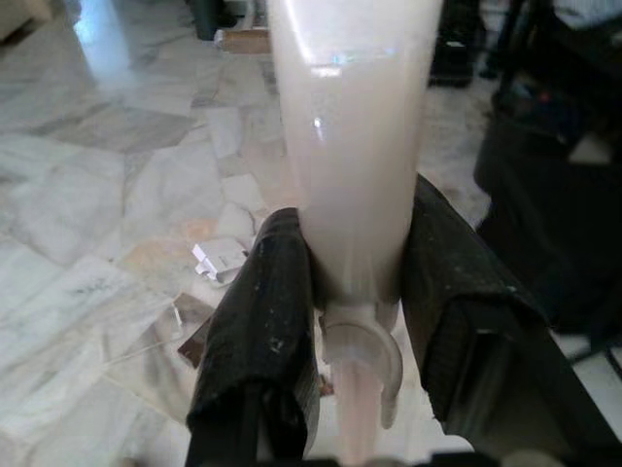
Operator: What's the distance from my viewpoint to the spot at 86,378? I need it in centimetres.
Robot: 81.9
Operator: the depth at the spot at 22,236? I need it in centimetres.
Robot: 108.6
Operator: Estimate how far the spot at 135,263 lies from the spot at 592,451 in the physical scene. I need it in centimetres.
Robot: 107.3
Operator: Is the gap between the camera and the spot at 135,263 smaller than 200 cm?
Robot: Yes
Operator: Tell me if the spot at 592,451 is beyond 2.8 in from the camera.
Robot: Yes
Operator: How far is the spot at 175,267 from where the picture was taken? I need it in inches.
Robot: 40.1
